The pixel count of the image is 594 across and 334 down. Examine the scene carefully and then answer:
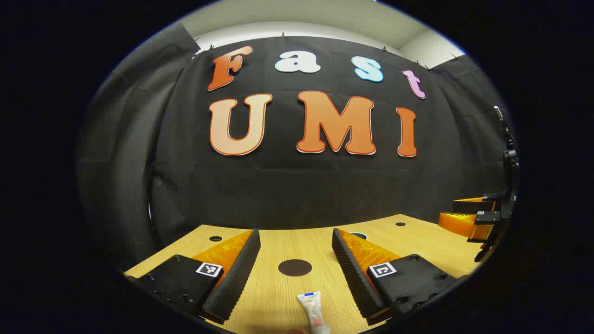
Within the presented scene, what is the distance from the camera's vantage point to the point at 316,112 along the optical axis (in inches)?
24.10

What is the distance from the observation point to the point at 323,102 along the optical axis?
2.007ft

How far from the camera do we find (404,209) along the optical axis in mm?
656

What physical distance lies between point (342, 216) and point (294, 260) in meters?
0.36

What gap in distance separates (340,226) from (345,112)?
608 millimetres

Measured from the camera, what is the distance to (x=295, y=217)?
641 mm

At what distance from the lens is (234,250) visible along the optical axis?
0.305 ft

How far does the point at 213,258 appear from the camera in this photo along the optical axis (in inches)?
3.00

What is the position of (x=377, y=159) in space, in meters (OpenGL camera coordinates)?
(0.388, 0.064, -0.646)

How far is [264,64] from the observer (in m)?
0.58

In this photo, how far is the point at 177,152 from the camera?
1.855 ft

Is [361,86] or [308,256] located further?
[361,86]

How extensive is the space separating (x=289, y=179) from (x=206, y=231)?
1.550 feet

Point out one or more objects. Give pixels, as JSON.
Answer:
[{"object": "wooden desktop", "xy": [278, 297]}]

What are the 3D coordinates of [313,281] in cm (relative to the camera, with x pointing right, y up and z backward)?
(4.1, -31.6, -27.0)

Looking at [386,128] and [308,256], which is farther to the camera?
[386,128]

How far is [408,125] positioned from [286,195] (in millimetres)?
800

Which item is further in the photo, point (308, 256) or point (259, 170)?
point (259, 170)
